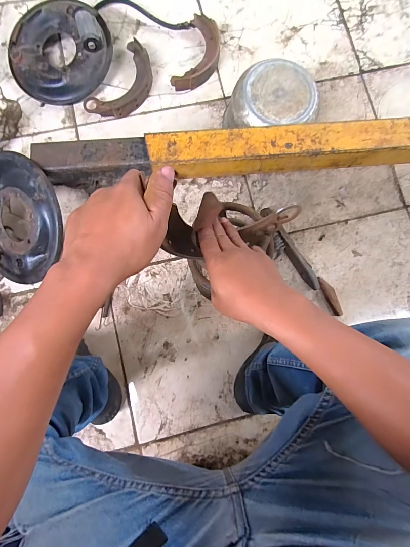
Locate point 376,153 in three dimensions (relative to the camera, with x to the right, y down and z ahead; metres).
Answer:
(0.368, -0.256, 0.611)

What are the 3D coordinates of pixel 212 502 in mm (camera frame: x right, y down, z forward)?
(8, 259, 322)

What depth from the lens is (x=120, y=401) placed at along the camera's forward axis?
0.639m

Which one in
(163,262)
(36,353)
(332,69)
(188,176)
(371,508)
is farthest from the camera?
(332,69)

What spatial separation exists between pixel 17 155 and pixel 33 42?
394 millimetres

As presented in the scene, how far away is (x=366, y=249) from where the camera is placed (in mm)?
740

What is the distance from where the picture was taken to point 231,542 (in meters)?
0.299

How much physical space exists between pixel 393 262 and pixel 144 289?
0.639 meters

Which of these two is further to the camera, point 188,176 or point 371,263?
point 371,263

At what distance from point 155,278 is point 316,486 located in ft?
1.691

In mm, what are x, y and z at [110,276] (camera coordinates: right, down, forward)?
(-76, 3, 227)

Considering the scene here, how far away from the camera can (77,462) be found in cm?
29.8

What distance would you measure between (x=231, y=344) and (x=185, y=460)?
276 mm

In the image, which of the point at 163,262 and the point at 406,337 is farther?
the point at 163,262

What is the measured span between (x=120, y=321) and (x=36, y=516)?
0.461 meters

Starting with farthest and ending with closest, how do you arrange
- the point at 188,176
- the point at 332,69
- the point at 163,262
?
the point at 332,69 → the point at 163,262 → the point at 188,176

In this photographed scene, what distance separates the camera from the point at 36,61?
730mm

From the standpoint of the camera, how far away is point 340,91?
0.792 meters

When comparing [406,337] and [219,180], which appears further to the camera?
[219,180]

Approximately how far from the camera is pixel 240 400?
25.18 inches

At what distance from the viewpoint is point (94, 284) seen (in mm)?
217

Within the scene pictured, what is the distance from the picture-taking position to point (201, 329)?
2.265 ft

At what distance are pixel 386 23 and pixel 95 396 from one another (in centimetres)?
121.2
